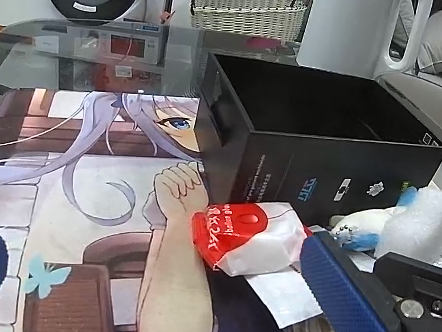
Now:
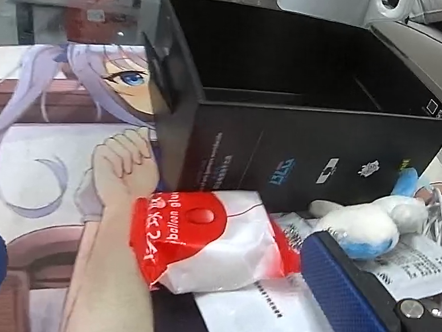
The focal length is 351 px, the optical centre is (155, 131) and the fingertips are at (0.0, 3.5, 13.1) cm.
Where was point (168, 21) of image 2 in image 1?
[217, 75]
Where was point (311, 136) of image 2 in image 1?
[330, 161]
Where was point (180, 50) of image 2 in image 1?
[229, 96]
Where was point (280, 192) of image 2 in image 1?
[306, 207]
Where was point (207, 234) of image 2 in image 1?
[254, 229]
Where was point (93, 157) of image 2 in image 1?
[154, 182]
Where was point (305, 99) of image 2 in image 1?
[327, 133]
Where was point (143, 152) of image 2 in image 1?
[194, 180]
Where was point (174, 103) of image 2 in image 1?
[224, 137]
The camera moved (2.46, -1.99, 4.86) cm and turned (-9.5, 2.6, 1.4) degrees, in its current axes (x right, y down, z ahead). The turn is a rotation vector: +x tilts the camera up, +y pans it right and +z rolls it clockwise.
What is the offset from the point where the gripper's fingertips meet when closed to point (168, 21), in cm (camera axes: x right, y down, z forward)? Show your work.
In image 1: (217, 75)
Lens distortion: small
Without the rotation = (217, 75) rotated by (9.5, -2.6, -1.4) degrees = (201, 12)
Parallax in x = 201 - 168 = 33 px
Pixels from centre = 201 - 155 = 46 px
Depth = (focal length * move right - pixels from centre * move ahead) / parallax = (351 * 2.46 - 46 * 4.86) / 33 = (863.46 - 223.56) / 33 = 639.9 / 33 = 19.4 cm
Right of the camera: about 0.8 cm
Down from the camera: about -6.3 cm
From the fingertips = (right, down, depth) - fingertips = (0.8, -6.3, 19.4) - (0.0, 3.5, 13.1) = (0.8, -9.8, 6.3) cm
Would the fingertips close on that exact spot? no
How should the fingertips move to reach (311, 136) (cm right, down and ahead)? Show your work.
In image 1: (330, 161)
Lens distortion: large, but it has little effect on this depth
Without the rotation = (330, 161) rotated by (9.5, -2.6, -1.4) degrees = (311, 99)
Parallax in y = 99 - 136 = -37 px
Pixels from centre = 99 - 131 = -32 px
Depth = (focal length * move down - pixels from centre * move ahead) / parallax = (351 * (-1.99) - (-32) * 4.86) / (-37) = (-698.49 - (-155.52)) / (-37) = -542.97 / (-37) = 14.7 cm
Right of the camera: about 7.0 cm
Down from the camera: about 0.2 cm
From the fingertips = (right, down, depth) - fingertips = (7.0, 0.2, 14.7) - (0.0, 3.5, 13.1) = (7.0, -3.3, 1.6) cm
Would the fingertips close on that exact spot? no
